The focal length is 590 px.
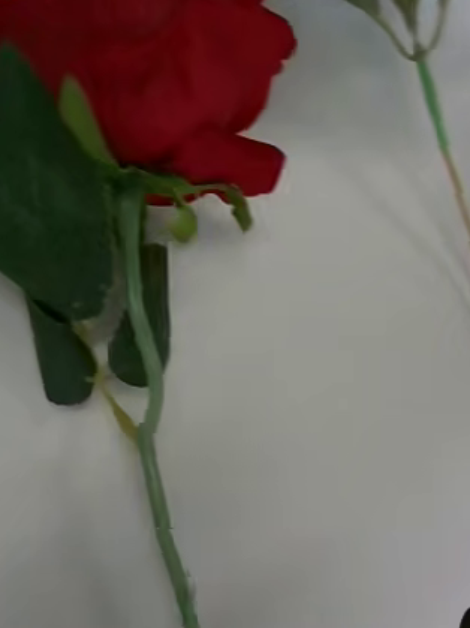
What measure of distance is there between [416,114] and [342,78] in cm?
4.9

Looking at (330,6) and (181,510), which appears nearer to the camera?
(181,510)

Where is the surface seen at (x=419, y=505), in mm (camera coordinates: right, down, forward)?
(92, 96, 294)

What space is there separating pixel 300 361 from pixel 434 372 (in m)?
0.09

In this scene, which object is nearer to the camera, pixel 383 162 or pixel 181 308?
pixel 181 308

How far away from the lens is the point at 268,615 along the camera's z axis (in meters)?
0.24

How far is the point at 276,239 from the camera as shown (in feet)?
0.81

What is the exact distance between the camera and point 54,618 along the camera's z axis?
0.19 meters

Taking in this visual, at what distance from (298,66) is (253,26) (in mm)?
101

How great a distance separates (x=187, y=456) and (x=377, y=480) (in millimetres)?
105

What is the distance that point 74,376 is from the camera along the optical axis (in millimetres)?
185

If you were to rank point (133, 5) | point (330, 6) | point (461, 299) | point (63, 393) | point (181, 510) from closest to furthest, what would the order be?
point (133, 5) < point (63, 393) < point (181, 510) < point (330, 6) < point (461, 299)

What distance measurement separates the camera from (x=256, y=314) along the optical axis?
24.0 cm

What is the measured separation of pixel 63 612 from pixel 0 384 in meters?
0.08

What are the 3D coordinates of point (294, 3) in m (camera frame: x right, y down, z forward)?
(0.024, -0.129, 0.250)

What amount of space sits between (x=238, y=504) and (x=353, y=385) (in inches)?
3.00

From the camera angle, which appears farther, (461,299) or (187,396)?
(461,299)

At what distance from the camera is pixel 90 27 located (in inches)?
5.54

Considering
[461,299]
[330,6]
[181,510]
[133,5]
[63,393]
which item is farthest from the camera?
[461,299]

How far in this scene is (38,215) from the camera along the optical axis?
15.7cm

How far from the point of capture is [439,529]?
303mm

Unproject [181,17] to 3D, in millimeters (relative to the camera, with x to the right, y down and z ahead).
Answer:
(-13, -71, 143)

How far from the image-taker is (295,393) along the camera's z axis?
0.25 m
